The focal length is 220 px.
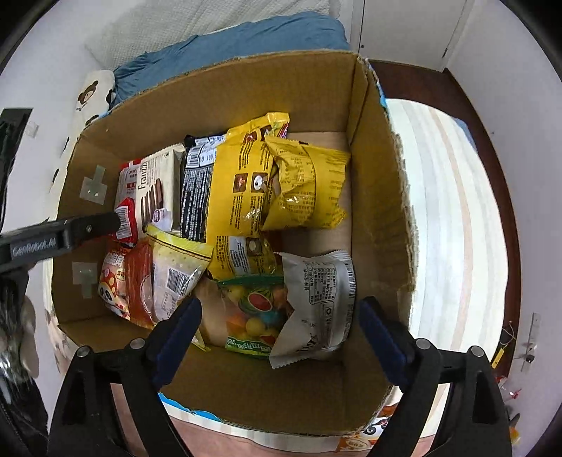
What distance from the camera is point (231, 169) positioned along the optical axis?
0.577 ft

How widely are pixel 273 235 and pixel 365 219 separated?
80 millimetres

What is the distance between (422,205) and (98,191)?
1.270ft

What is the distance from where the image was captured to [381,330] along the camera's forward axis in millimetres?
85

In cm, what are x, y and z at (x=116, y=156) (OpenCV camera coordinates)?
(-22.3, -11.2, 21.4)

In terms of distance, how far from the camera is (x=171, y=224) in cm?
19.1

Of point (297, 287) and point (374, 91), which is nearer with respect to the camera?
point (374, 91)

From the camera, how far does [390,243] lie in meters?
0.108

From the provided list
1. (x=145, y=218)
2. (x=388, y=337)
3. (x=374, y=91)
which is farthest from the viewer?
(x=145, y=218)

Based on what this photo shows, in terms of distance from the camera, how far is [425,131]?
18.9 centimetres

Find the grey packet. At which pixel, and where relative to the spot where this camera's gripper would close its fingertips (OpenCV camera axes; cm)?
(316,302), offset (2.5, 0.9, 2.4)

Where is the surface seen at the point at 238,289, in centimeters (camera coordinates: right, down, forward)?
(-3.8, 4.4, 18.5)

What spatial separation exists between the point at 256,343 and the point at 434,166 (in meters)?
0.255

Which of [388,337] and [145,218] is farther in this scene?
[145,218]

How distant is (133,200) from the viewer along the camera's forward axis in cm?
21.6

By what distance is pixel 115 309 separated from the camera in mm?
197

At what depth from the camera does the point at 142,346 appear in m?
0.065

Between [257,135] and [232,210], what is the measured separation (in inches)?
2.82
